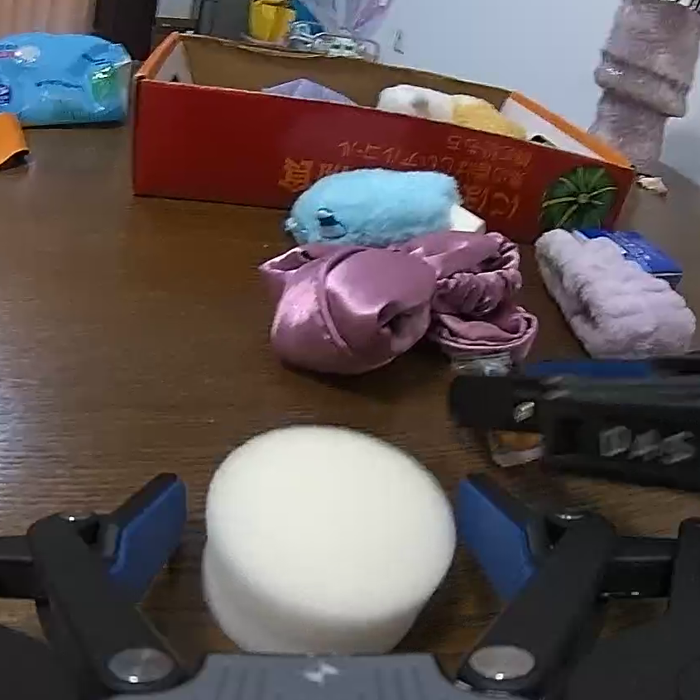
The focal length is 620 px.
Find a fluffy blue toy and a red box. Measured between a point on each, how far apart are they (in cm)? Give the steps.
Fluffy blue toy: at (375, 208), depth: about 28.7 cm
Red box: at (209, 137), depth: about 33.0 cm
Offset across the image: about 10.1 cm
Depth offset = 33.0 - 28.7 = 4.3 cm
Total distance = sqrt(offset across the image^2 + depth offset^2) = sqrt(10.1^2 + 4.3^2) = 11.0 cm
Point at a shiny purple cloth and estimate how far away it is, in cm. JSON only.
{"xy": [352, 309], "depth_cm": 21.1}
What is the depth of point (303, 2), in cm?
232.5
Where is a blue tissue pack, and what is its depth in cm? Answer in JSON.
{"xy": [39, 77], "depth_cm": 41.2}
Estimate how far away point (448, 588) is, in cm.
16.1
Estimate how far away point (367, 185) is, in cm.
29.5
